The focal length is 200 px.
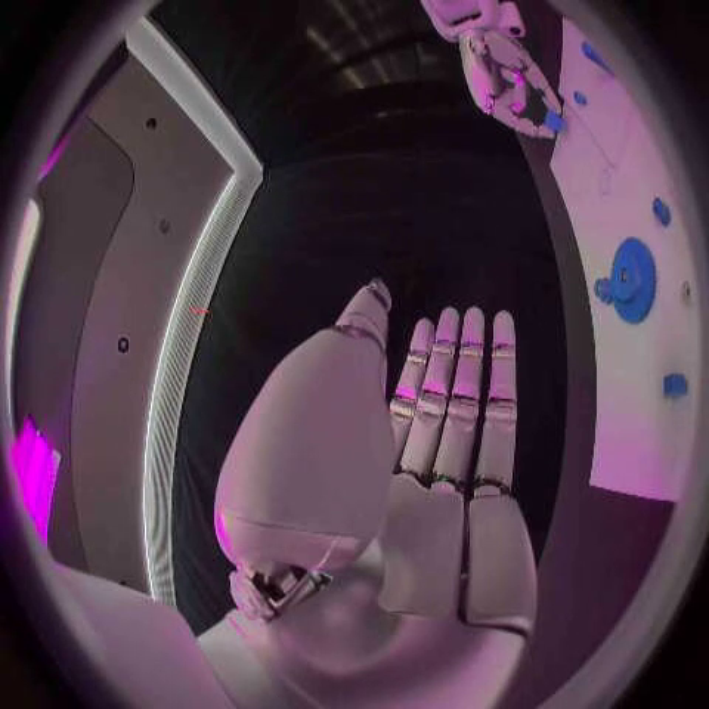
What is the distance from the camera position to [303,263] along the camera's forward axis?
87.0 centimetres

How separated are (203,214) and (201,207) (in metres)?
0.057

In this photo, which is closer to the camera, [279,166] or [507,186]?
[507,186]

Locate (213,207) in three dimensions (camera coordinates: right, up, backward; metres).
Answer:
(-1.109, 0.918, -1.159)

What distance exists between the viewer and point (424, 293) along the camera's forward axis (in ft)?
2.114

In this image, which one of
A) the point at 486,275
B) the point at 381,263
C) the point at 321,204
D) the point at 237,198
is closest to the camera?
the point at 486,275

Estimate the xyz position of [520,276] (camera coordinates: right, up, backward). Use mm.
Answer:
(544, 208, -514)

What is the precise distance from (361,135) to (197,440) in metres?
1.717

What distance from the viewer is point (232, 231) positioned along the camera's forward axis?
1.218 m

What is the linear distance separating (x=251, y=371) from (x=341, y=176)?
3.247 ft

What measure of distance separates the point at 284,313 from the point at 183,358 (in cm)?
75.2

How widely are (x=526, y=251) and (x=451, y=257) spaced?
28.7 cm

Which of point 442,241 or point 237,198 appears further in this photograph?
point 237,198

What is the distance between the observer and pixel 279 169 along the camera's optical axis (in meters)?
1.346

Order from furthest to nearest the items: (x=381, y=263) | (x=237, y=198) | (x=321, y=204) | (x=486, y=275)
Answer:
(x=237, y=198) → (x=321, y=204) → (x=381, y=263) → (x=486, y=275)

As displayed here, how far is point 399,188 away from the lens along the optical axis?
2.730 feet

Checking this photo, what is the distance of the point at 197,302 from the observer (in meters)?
1.027

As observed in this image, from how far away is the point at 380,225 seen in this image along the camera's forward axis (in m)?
0.796

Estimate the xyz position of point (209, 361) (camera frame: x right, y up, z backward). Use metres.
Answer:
(-0.793, -0.025, -0.909)

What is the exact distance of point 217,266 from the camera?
1129 millimetres

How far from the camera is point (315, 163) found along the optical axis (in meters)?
1.169

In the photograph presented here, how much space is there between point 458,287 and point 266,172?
1.842 m
